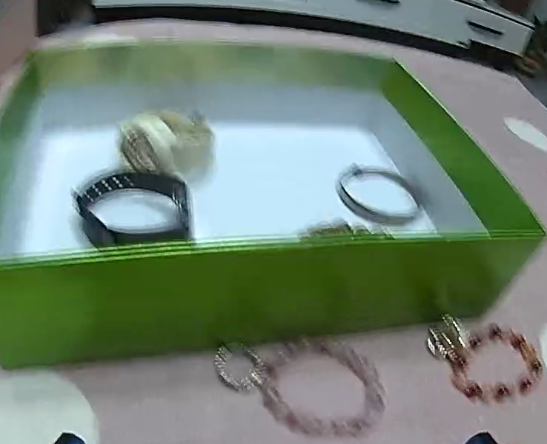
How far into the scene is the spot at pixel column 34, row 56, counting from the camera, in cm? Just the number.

26.7

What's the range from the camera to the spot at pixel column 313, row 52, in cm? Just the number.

33.0

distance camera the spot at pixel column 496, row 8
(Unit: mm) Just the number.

1885

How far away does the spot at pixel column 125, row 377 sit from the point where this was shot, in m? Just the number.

0.191

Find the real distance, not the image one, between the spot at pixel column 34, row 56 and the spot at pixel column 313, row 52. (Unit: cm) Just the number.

19.9

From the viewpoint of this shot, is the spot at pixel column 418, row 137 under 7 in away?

No.

